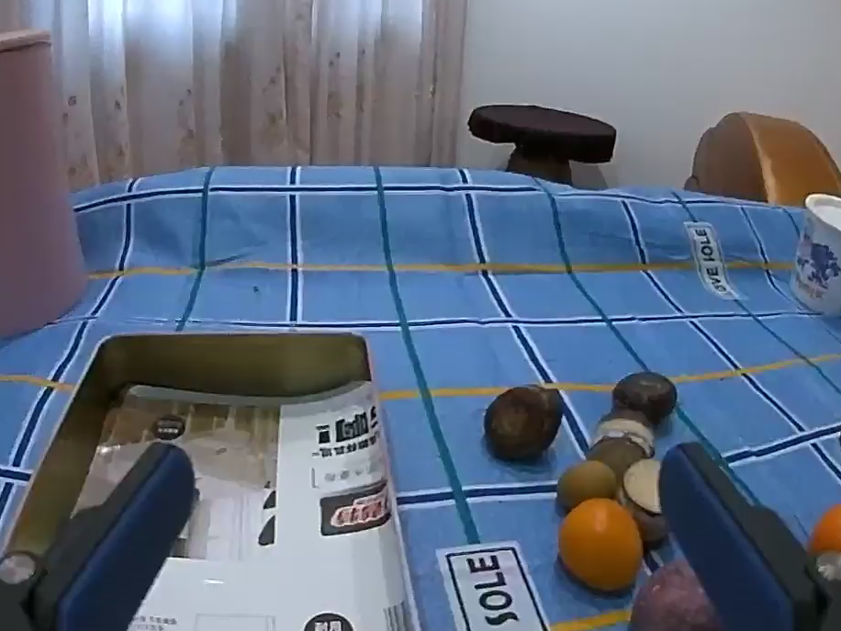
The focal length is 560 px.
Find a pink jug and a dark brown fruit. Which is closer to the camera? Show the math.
Pink jug: pixel (4, 250), depth ~ 31.5 cm
Dark brown fruit: pixel (523, 420), depth ~ 27.8 cm
Compare the depths: 27.8 < 31.5
Answer: dark brown fruit
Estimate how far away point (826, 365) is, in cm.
36.6
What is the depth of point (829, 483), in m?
0.255
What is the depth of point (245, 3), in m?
1.273
